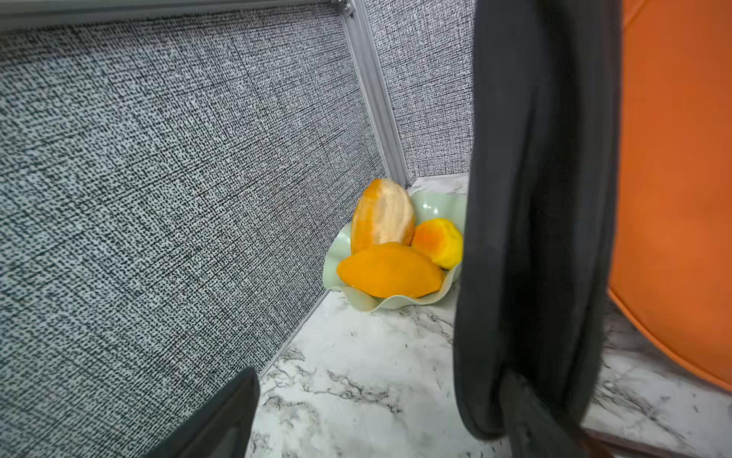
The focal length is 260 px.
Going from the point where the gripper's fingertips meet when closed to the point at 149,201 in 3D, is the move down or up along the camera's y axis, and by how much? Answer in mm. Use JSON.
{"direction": "up", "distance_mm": 84}

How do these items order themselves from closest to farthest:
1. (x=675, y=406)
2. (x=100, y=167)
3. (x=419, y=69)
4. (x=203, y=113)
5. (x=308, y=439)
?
(x=675, y=406) < (x=308, y=439) < (x=100, y=167) < (x=203, y=113) < (x=419, y=69)

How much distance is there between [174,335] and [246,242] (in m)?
0.136

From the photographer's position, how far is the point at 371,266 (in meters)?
0.315

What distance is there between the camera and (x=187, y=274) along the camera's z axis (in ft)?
1.057

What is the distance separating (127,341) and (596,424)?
1.436 ft

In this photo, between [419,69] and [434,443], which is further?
[419,69]

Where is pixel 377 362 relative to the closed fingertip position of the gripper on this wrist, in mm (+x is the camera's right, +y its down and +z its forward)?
(4, 78, 177)

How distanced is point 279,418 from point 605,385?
11.32 inches

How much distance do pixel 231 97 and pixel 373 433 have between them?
41.6cm

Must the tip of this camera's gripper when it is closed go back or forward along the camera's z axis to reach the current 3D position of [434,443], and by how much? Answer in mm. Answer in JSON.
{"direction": "forward", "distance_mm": 107}

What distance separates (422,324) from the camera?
291 millimetres

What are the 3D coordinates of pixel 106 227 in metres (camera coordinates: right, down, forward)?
(-0.275, -0.006, 0.262)

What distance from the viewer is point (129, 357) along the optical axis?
0.280 m

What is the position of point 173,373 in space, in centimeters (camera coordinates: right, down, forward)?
(-24.5, 15.9, 31.0)

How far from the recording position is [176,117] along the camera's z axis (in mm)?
307

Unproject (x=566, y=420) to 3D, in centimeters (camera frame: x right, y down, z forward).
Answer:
(5.5, 5.0, 7.3)

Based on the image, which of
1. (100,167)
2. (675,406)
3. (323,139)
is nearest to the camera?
(675,406)

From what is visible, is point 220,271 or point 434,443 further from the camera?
point 220,271

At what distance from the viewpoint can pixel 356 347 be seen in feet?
0.964

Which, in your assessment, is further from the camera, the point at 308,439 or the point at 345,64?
the point at 345,64

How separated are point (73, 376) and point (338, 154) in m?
0.450

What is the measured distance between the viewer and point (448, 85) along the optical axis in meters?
0.516

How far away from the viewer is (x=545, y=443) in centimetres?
7.2

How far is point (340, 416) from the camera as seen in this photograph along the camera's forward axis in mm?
241

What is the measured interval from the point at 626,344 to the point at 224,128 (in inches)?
19.30

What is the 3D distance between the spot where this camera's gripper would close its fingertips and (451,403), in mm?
167
